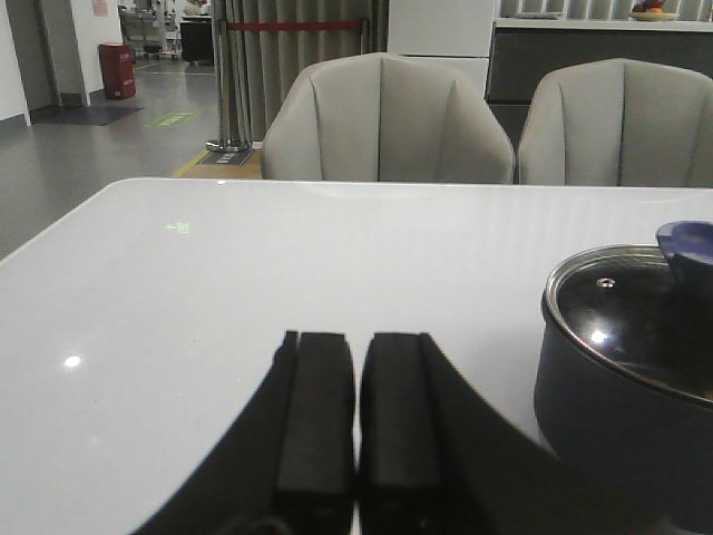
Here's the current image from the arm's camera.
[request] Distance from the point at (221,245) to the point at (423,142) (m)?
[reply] about 0.603 m
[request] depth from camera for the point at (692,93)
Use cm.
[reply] about 109.6 cm
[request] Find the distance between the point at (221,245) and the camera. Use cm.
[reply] about 64.3 cm
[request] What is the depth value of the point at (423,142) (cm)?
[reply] about 112.4 cm
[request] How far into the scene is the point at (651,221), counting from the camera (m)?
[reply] about 0.738 m
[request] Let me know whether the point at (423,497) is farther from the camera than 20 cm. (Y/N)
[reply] N
